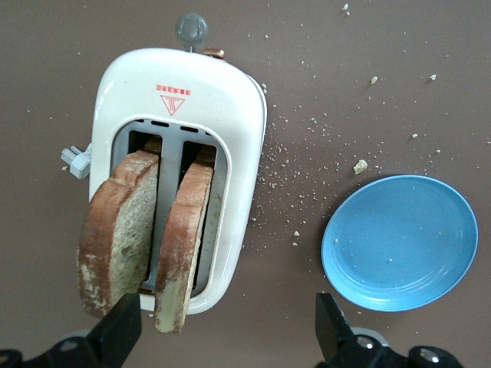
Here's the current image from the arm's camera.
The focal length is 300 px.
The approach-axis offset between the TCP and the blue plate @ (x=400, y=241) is 23.6 centimetres.
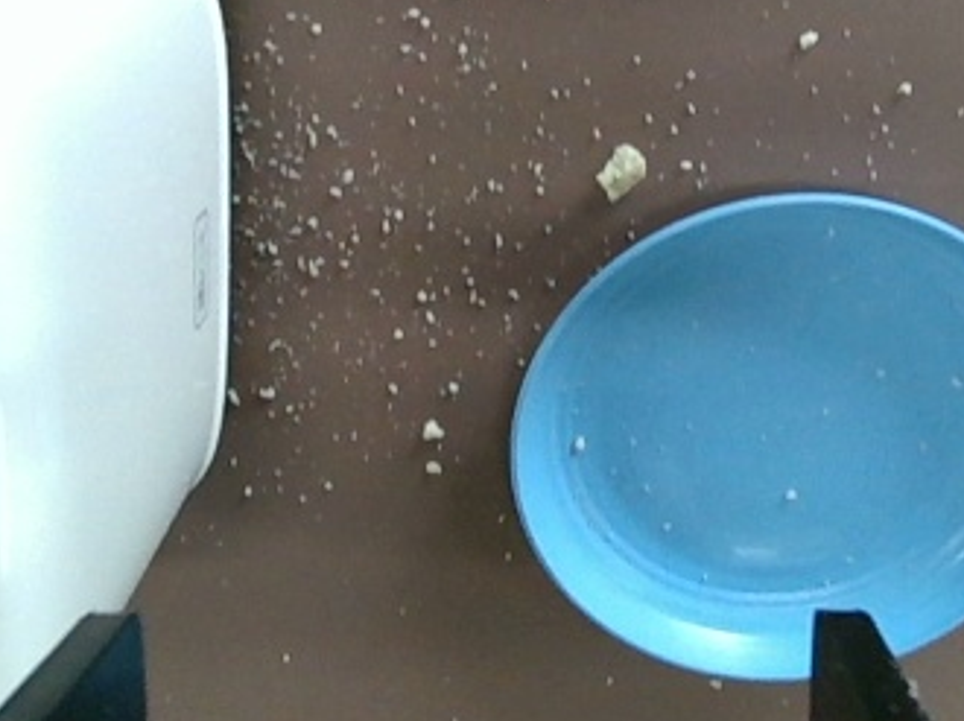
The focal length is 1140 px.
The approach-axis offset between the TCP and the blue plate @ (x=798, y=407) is 24.5 centimetres.
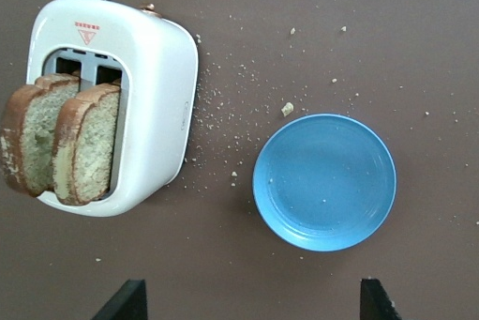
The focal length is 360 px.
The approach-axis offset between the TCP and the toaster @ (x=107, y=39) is 19.2 centimetres.
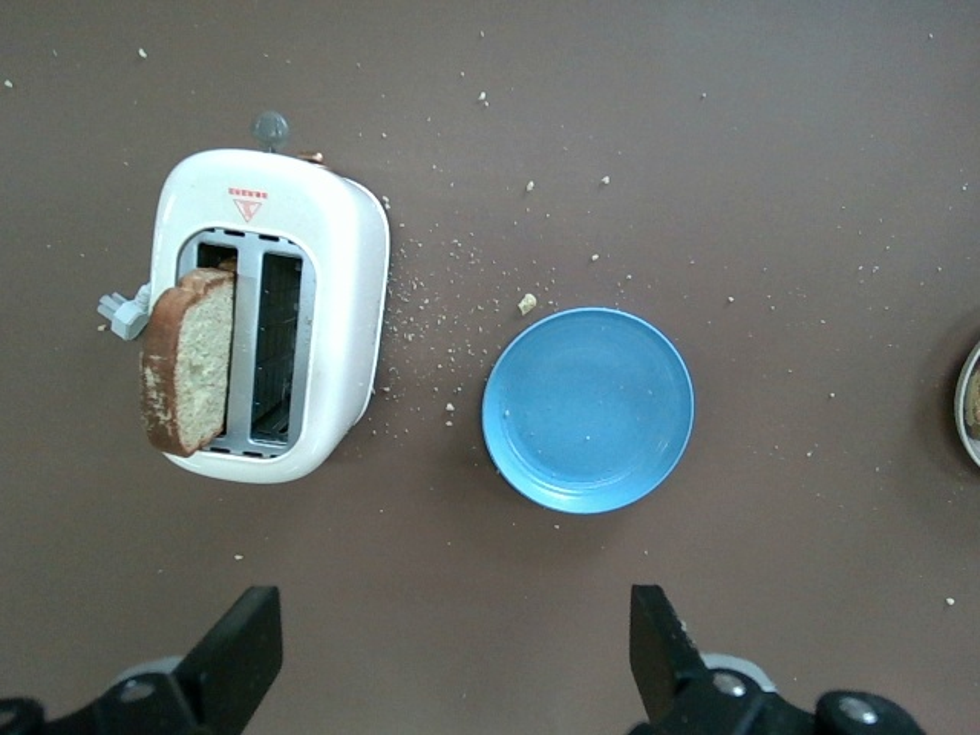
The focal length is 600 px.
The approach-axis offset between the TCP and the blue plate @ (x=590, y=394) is 40.3 centimetres.
